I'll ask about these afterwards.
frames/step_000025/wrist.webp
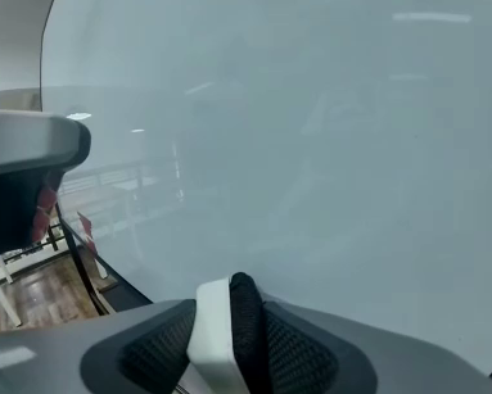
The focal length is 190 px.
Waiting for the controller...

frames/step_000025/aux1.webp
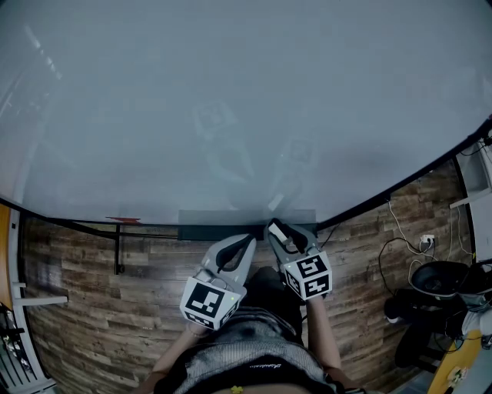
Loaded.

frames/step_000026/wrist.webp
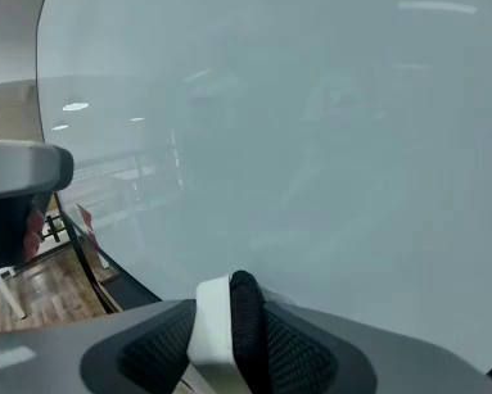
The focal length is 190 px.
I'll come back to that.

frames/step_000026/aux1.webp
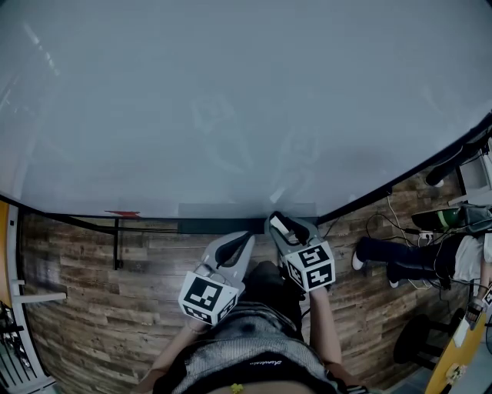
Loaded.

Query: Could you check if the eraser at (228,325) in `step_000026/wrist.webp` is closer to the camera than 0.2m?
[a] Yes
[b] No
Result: a
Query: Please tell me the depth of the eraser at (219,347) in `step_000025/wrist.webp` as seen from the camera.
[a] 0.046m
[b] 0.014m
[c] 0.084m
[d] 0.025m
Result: c
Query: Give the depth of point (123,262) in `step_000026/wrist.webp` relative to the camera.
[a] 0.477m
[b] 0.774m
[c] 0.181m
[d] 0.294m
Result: d
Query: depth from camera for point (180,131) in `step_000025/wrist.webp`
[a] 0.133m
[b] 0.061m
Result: a
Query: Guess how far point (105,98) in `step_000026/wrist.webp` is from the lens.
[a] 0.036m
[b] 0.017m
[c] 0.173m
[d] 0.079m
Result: c
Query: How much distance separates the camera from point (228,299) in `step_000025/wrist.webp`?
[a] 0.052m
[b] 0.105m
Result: b
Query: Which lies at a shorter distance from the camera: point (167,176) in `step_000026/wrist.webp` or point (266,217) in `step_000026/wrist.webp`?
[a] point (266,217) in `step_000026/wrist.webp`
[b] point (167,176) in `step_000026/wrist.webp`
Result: a
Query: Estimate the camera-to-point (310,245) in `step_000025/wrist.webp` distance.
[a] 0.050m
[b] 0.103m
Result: b
